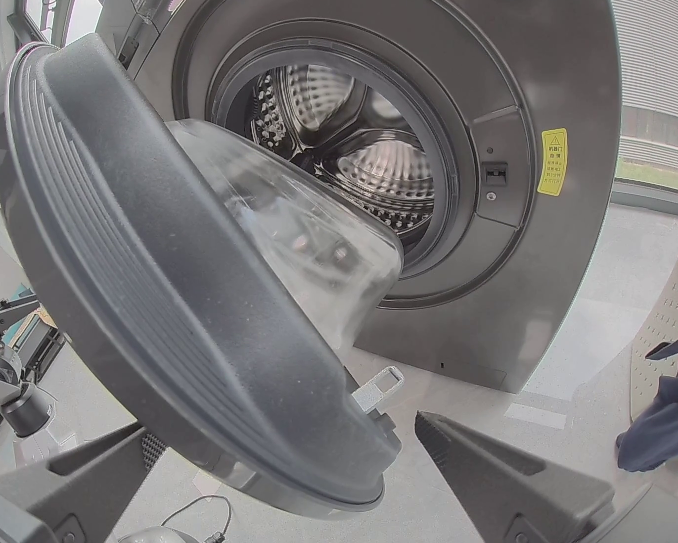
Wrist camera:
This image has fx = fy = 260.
Next: the spot at pixel (310, 80) or the spot at pixel (476, 274), which is closer to the camera? The spot at pixel (476, 274)
Is it more than 8.8 cm from the camera to the spot at pixel (470, 161)? (yes/no) Yes
Depth comparison between the spot at pixel (482, 104) and the spot at pixel (278, 62): which is farther? The spot at pixel (278, 62)
ok so the spot at pixel (335, 59) and the spot at pixel (523, 339), which one is further away from the camera in this shot The spot at pixel (523, 339)
dist the spot at pixel (482, 104) to the spot at pixel (335, 59)? 11.6 cm
If you measured straight from the spot at pixel (523, 339) to the spot at pixel (278, 62) with a ruler, what would you get? 42.5 cm
